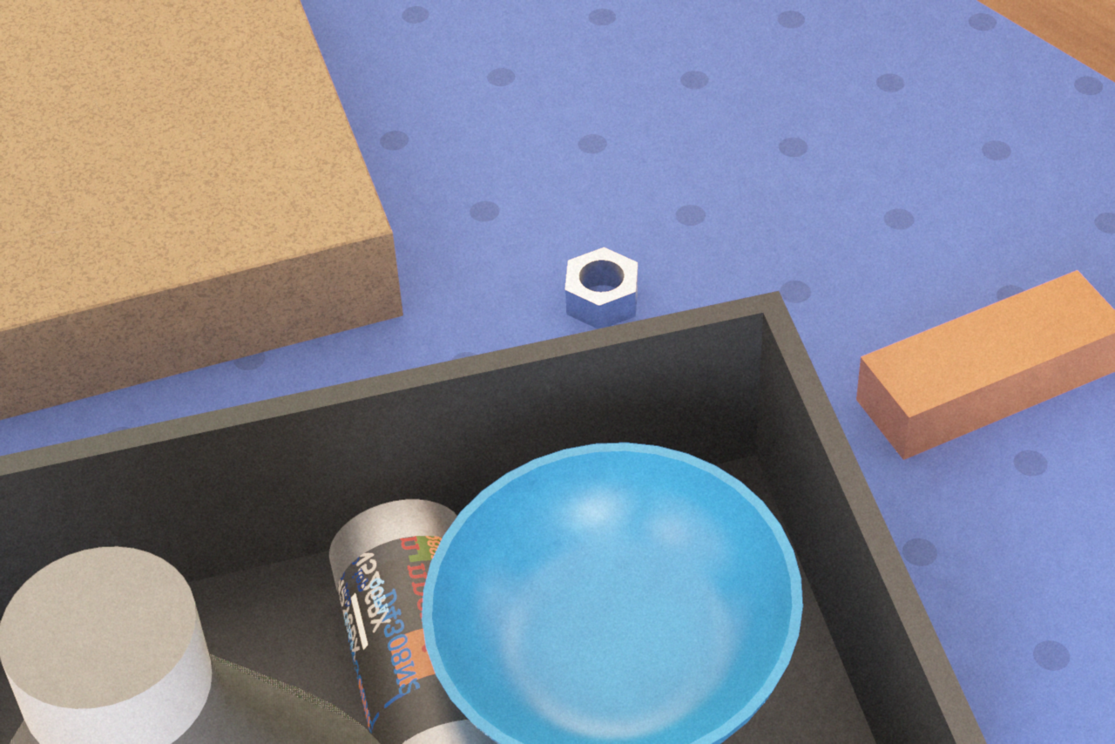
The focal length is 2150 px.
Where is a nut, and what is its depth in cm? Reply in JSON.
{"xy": [600, 274], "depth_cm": 80.0}
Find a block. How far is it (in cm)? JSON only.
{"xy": [988, 364], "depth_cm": 74.1}
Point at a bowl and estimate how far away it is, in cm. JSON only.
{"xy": [612, 601], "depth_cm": 65.8}
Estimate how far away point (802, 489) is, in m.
0.688
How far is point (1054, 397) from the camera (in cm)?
76.0
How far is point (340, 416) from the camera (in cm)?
67.5
